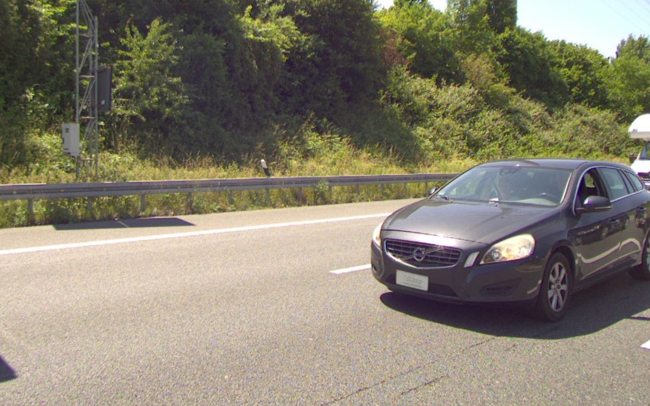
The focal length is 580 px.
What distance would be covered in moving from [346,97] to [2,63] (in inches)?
746

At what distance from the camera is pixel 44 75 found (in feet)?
55.1

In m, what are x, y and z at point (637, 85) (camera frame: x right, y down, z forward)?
(28.30, -10.47, 56.30)

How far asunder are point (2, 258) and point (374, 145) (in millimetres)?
20144

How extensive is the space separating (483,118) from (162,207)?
25.0 meters

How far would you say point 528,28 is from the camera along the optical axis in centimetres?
5214

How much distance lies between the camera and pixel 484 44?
43.5m

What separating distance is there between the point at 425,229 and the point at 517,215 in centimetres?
84

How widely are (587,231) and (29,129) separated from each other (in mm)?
14410

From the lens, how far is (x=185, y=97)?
1960 cm

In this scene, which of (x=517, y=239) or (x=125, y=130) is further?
(x=125, y=130)

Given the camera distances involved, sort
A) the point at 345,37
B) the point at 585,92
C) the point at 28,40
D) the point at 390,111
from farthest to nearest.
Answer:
1. the point at 585,92
2. the point at 390,111
3. the point at 345,37
4. the point at 28,40

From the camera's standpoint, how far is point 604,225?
20.9 feet

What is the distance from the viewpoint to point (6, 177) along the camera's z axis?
13032 millimetres

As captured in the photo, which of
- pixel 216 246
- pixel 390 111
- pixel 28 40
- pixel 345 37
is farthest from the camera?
pixel 390 111

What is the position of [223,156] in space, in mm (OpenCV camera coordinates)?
(-3527, -1526, 19901)

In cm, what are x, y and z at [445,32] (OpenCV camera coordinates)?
(785, -1078, 3873)

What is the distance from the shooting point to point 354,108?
29.9 meters

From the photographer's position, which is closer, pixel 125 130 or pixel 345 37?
pixel 125 130

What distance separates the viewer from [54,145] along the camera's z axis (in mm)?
15206

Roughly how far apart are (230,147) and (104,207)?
764 cm

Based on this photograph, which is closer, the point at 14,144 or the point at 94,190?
the point at 94,190

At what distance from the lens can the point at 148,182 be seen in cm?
1350
